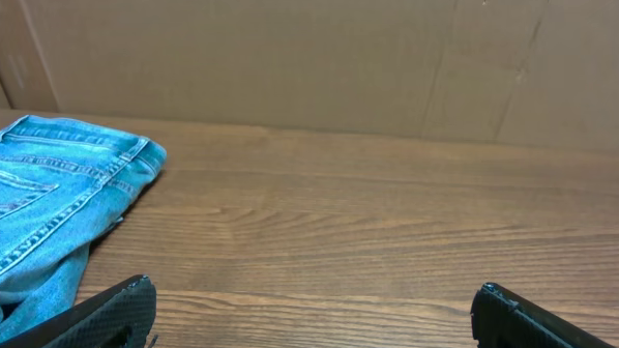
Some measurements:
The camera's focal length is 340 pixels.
Is the fingertip distance to the cloth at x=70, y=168 shorter than 80 cm?
[A] No
[B] Yes
B
